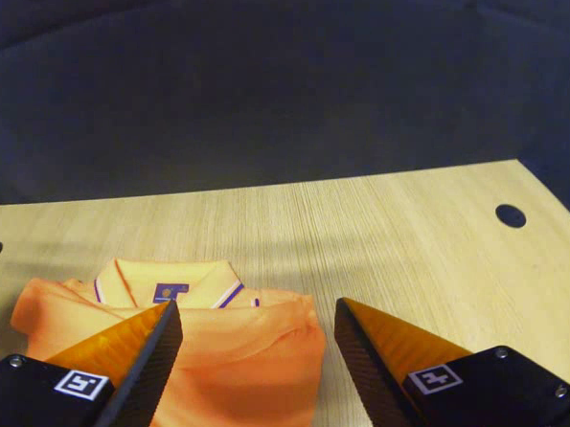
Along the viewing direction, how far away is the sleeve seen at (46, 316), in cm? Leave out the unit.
25.5
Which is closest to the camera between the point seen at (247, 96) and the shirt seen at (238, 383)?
shirt
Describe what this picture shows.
An orange collared shirt lies on a light wooden table between the two fingers of a gripper, with a dark area behind the table.
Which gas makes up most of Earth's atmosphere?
Nitrogen
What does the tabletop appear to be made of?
Light-coloured wood or wood laminate
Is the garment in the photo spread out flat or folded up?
It is folded up, with its collar at the top.
